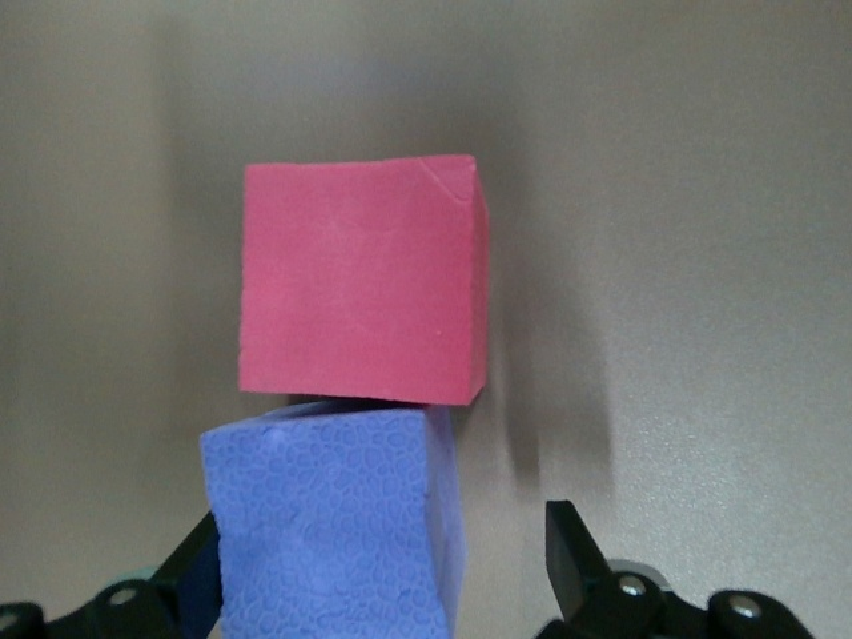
[request] Am I supposed to move up or down in my camera frame to point at the textured pink foam cube? Answer in JSON.
[reply] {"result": "up"}
[request] In which direction and by how much should the end effector translate sideways to align with the textured pink foam cube? Answer in centimeters. Answer in JSON. Count right as positive.
[reply] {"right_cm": -0.5}
